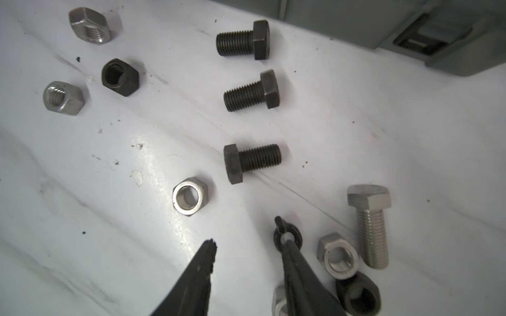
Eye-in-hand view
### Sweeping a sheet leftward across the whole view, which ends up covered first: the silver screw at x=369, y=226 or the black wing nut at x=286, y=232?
the silver screw

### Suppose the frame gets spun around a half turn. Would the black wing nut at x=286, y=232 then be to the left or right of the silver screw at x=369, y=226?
right

